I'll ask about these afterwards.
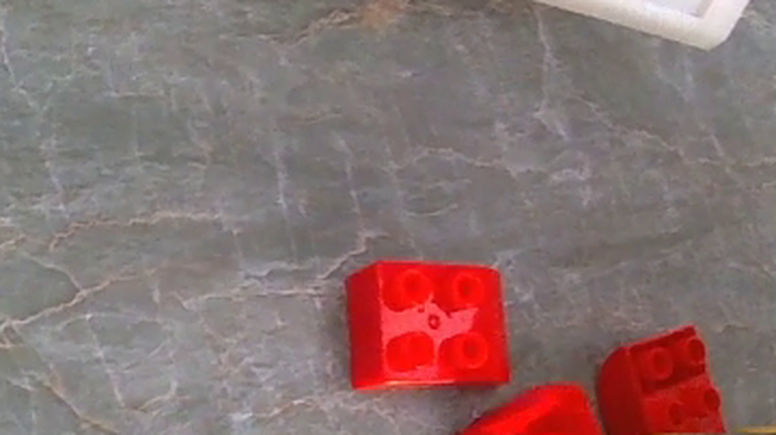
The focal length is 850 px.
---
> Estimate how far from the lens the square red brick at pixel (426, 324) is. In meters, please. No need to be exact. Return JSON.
{"answer_m": 0.22}
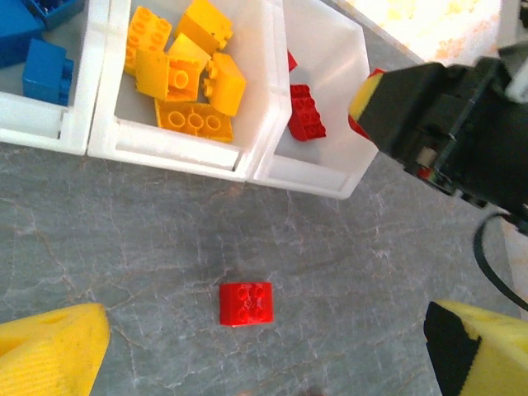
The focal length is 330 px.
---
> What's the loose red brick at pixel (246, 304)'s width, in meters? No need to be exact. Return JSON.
{"answer_m": 0.04}
